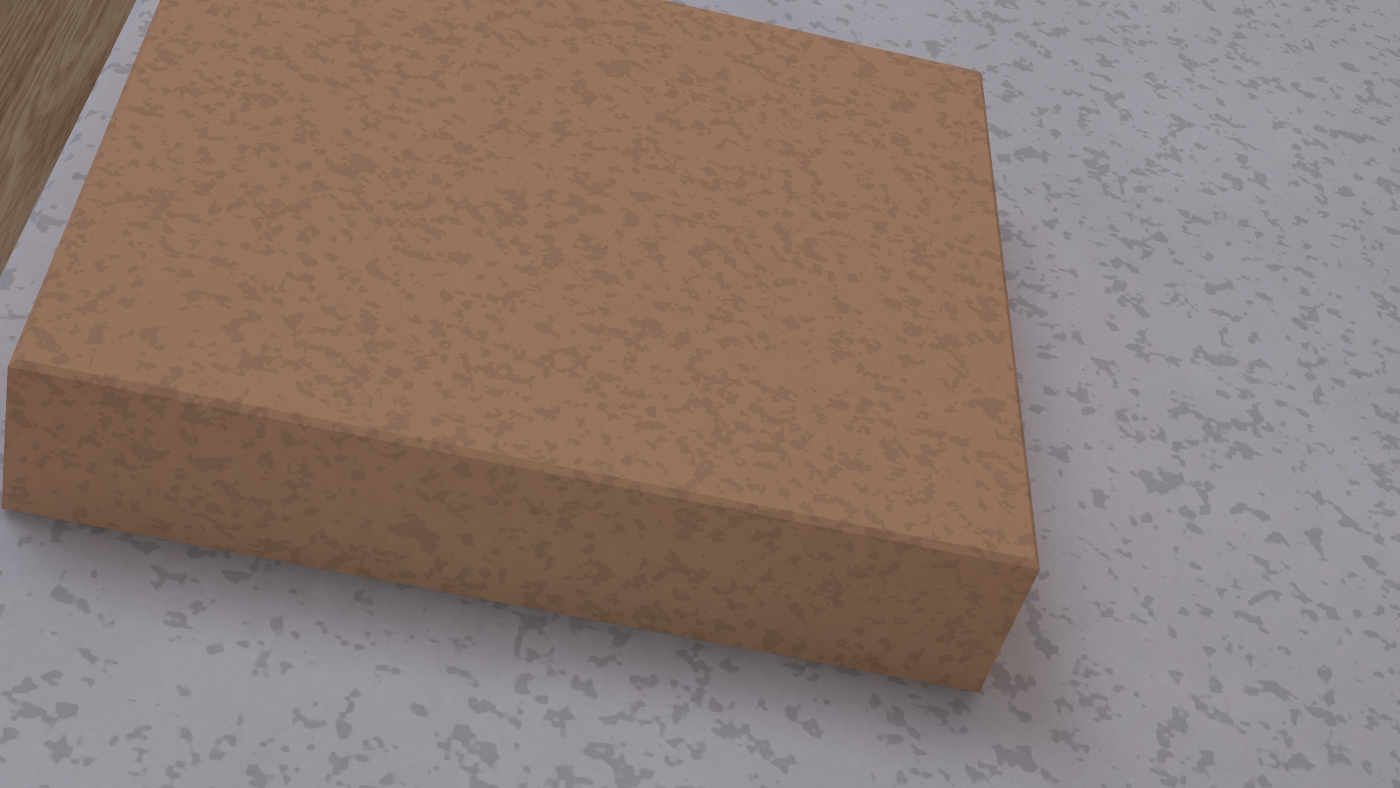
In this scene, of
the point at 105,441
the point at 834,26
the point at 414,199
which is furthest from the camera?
the point at 834,26

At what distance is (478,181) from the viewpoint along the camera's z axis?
12.19 inches

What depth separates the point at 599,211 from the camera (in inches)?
12.26

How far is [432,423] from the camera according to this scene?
27.1 cm

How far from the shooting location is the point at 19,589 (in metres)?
0.27

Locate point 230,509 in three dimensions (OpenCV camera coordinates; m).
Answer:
(-0.059, 0.015, 0.277)

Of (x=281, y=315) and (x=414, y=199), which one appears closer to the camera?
(x=281, y=315)

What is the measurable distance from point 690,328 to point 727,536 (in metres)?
0.03

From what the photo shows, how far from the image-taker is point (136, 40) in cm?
35.9

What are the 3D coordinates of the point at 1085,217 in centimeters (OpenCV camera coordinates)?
(6.8, -3.1, 38.7)

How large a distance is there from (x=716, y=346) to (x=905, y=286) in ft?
0.12

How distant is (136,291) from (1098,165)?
0.19 m

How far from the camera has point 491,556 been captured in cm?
28.1

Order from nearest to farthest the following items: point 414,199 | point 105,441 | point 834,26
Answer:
1. point 105,441
2. point 414,199
3. point 834,26

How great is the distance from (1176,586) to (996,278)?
2.05 inches

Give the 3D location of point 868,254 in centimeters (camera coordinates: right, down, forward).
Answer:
(2.4, -2.0, 31.9)

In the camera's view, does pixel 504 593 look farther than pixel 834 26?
No

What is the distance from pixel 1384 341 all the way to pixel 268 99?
0.20m

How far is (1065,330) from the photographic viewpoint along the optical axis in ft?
1.19

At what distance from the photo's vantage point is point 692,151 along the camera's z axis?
32.8 centimetres

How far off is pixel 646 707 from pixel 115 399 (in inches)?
3.00

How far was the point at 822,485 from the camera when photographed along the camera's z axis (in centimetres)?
28.0
